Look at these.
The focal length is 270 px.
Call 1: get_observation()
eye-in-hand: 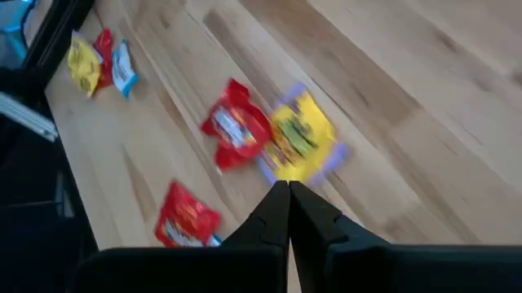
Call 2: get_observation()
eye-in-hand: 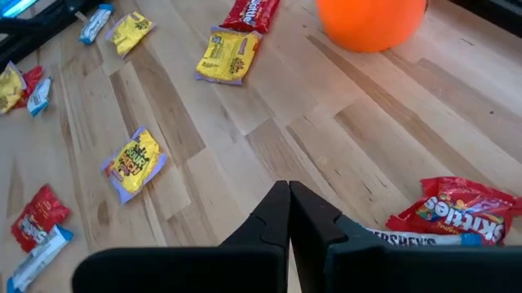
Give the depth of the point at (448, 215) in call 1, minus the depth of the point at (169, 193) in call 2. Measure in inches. -5.1 inches
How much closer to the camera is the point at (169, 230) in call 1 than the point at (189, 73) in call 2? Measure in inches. 3.3 inches
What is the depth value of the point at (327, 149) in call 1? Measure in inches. roughly 8.2 inches
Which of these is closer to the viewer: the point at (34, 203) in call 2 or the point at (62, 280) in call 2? the point at (62, 280) in call 2
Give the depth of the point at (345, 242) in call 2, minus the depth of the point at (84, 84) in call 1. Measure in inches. -13.1 inches
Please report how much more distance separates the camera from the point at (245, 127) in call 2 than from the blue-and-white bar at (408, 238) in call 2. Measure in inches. roughly 4.1 inches
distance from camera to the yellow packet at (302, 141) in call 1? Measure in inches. roughly 8.6 inches
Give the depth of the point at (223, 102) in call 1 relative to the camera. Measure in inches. roughly 10.0 inches
